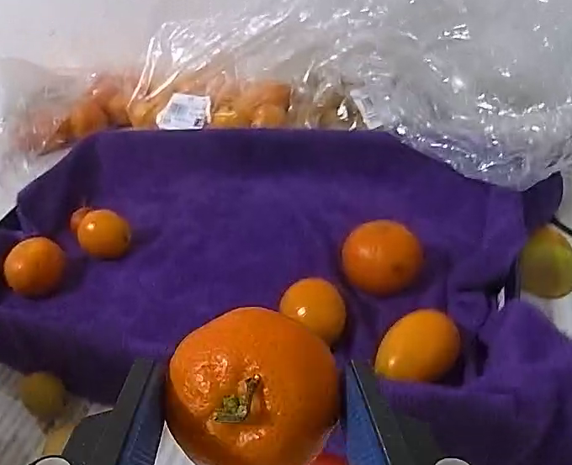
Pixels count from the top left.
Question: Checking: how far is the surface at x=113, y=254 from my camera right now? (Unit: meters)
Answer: 0.321 meters.

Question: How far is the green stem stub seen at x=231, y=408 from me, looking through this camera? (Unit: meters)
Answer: 0.101 meters.

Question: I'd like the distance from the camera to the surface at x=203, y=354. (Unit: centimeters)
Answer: 11.0 centimeters.

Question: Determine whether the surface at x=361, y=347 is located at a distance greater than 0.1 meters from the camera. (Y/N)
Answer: Y.

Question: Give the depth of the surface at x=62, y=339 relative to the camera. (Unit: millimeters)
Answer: 231 millimeters.

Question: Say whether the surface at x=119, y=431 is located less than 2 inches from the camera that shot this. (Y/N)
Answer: N.

